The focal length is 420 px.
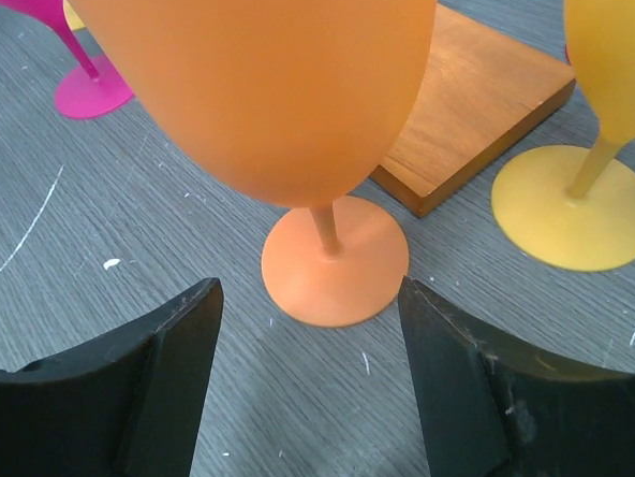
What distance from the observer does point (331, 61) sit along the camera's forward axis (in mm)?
77

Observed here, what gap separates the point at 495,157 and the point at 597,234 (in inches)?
2.45

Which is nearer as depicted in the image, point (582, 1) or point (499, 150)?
point (582, 1)

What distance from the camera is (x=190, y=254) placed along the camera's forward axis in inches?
9.04

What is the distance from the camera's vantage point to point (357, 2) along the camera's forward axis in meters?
0.069

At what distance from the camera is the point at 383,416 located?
173 mm

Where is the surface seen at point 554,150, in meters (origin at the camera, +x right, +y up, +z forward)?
(0.127, 0.047, 0.225)

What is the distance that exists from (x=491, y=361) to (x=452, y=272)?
130 mm

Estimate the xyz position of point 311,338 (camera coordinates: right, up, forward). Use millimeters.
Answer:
(-3, -46, 195)

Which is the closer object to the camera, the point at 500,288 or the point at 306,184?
the point at 306,184

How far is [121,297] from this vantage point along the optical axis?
8.74 inches

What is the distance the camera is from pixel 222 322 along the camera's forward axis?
8.09 inches

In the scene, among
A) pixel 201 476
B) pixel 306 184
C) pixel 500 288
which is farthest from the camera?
pixel 500 288

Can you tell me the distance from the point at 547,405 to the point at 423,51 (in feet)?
0.248

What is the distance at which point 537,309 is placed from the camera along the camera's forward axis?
18.6 cm

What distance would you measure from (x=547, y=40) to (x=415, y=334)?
247 millimetres

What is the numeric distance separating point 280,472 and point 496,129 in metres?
0.189

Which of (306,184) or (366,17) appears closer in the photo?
(366,17)

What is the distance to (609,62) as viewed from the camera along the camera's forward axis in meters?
0.120

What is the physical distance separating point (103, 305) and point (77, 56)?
0.631 feet

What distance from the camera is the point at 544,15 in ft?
0.938

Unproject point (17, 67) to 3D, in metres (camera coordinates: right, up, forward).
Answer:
(-0.259, 0.148, 0.358)

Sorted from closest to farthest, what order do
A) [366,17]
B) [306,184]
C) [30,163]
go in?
[366,17], [306,184], [30,163]
